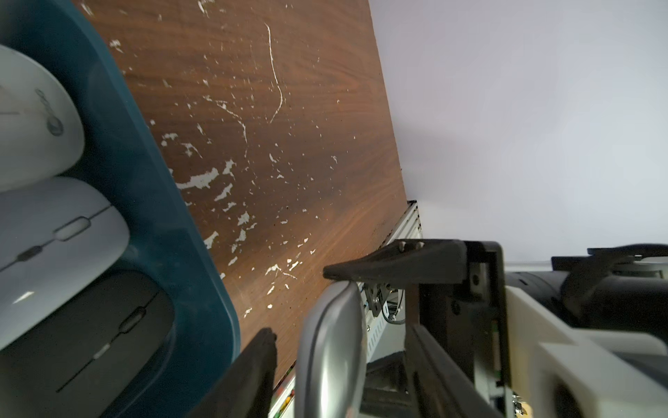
Compared with the jaws, the white mouse located at (63, 230) is off to the left.
Measured along the approach axis, the fingertips are short of the white mouse located at (63, 230) by 1.7 in.
